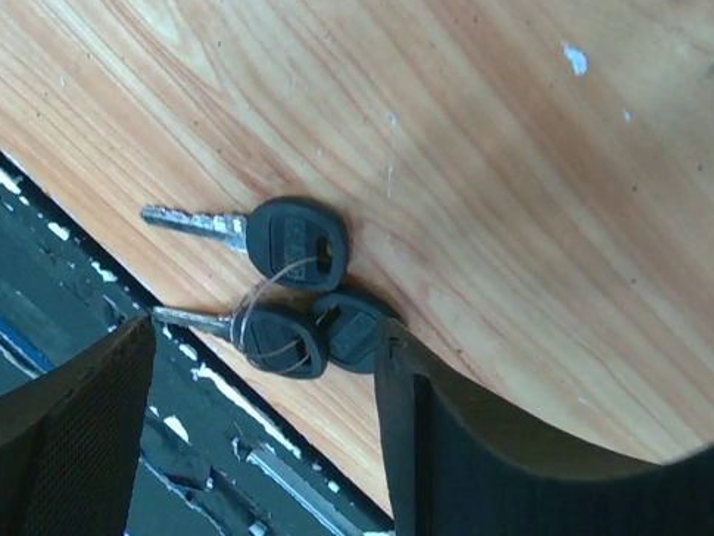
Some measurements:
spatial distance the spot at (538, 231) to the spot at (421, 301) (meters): 0.04
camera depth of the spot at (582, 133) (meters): 0.14
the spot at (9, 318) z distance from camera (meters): 0.23
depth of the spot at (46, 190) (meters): 0.19
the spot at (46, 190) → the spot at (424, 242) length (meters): 0.12
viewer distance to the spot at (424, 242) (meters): 0.16
